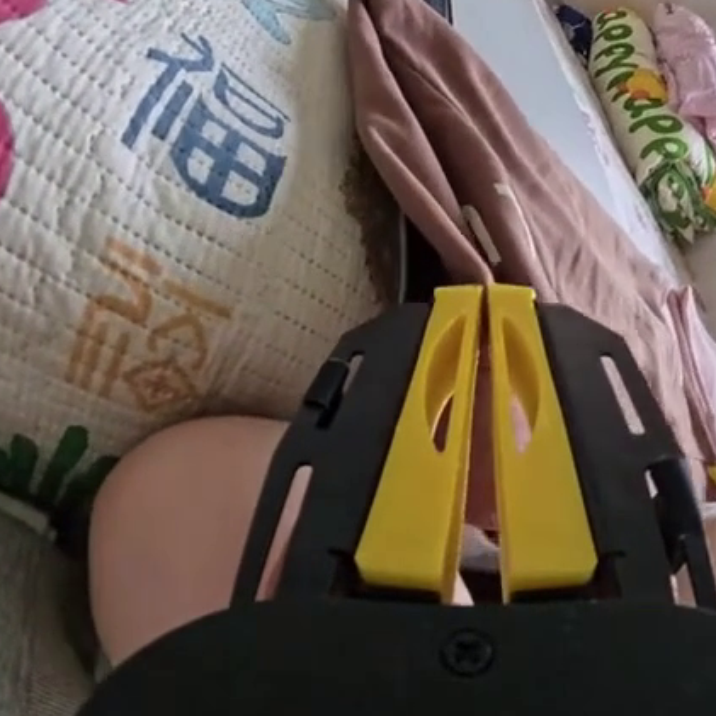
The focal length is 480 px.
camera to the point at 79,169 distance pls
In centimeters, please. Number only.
20.4
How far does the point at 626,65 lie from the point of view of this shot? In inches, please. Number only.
74.3
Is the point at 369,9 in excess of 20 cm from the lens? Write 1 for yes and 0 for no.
1
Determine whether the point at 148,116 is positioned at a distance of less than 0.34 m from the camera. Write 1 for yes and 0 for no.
1
